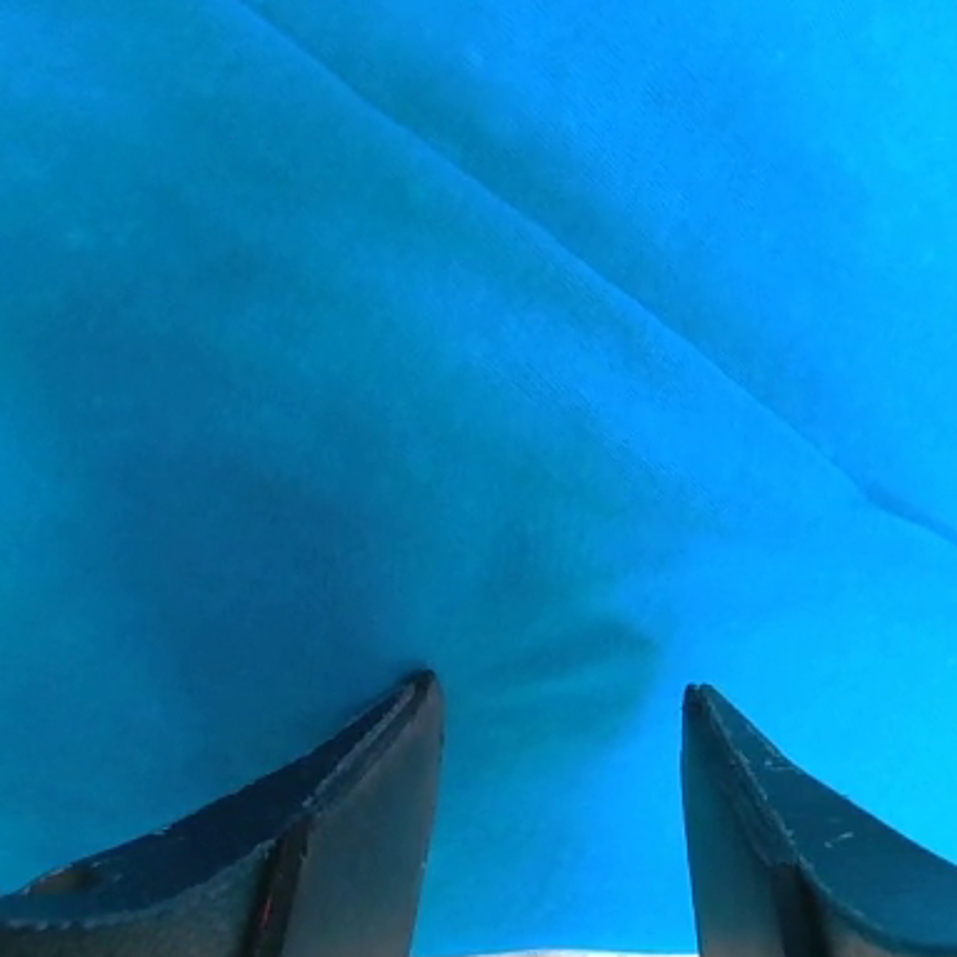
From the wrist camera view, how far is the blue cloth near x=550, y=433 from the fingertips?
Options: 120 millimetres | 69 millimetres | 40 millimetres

40 millimetres

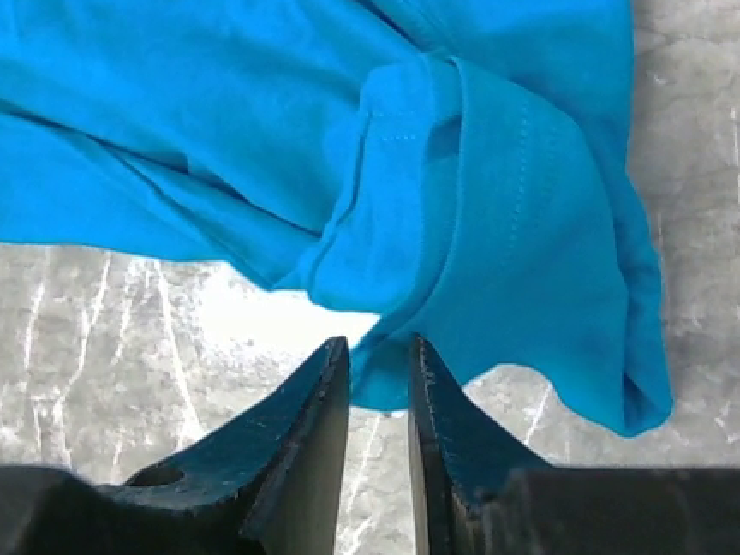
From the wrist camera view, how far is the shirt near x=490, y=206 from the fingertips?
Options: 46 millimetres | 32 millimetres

46 millimetres

